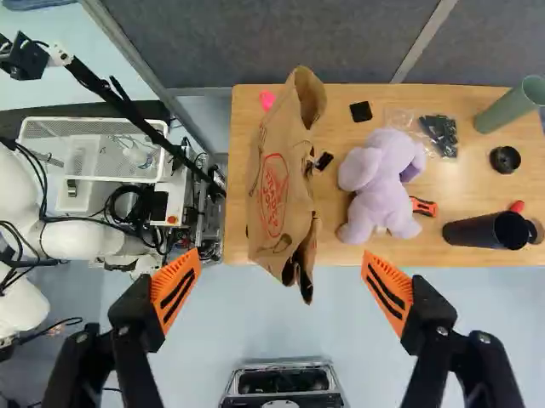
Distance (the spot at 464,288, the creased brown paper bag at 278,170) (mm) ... 1492
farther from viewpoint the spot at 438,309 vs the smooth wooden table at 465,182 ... smooth wooden table at 465,182
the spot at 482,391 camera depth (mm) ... 80
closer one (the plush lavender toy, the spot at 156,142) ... plush lavender toy
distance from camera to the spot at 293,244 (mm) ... 316
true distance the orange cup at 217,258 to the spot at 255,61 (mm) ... orange cup not visible
